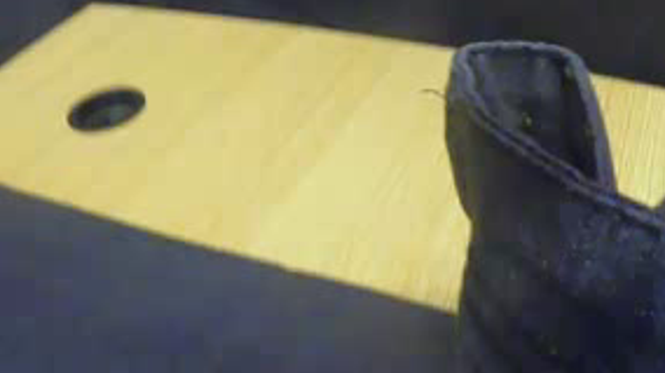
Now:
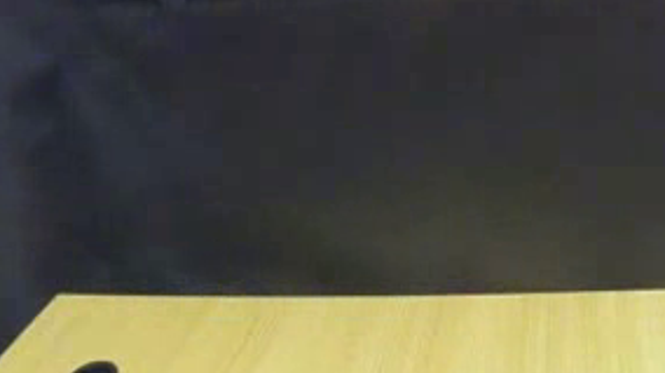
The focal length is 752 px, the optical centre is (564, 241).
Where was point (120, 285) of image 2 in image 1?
[175, 2]
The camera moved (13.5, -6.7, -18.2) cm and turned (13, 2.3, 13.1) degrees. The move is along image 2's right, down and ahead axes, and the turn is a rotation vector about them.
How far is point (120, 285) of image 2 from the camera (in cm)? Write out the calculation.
In image 1: (175, 2)
Lens distortion: too large to triangulate
Depth ≈ 74.2 cm
